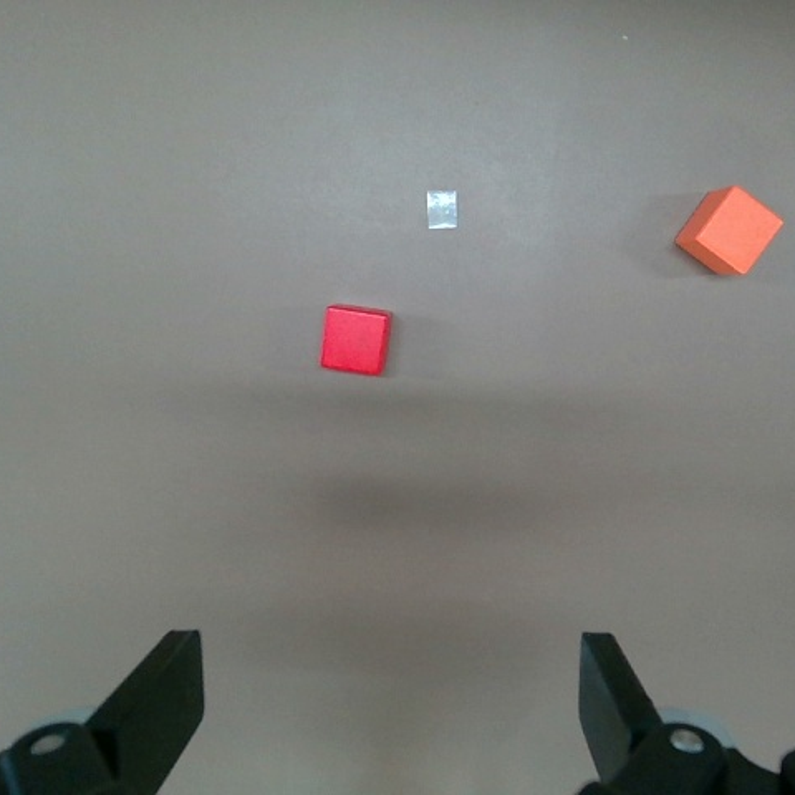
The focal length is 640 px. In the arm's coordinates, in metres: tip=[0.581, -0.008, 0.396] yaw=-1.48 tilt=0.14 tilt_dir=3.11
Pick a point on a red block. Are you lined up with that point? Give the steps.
Red block: at (356, 330)
Going straight down, the gripper lands at: (429, 371)
Gap right in the picture ≈ -0.055 m
Gap up in the picture ≈ 0.042 m
Picture right, in the arm's axes = (cos(yaw), sin(yaw)) = (cos(-1.48), sin(-1.48)) = (0.091, -0.996)
Picture up, in the arm's axes = (-sin(yaw), cos(yaw)) = (0.996, 0.091)
Move = gap right · picture right + gap up · picture up = -0.055 · (0.091, -0.996) + 0.042 · (0.996, 0.091) = (0.037, 0.059) m
New position = tip + move = (0.581, -0.008) + (0.037, 0.059) = (0.618, 0.051) m
Length of the move = √(0.037² + 0.059²) = 0.070 m
Lined up (within 0.02 m)? 0.070 ≥ 0.02, so no
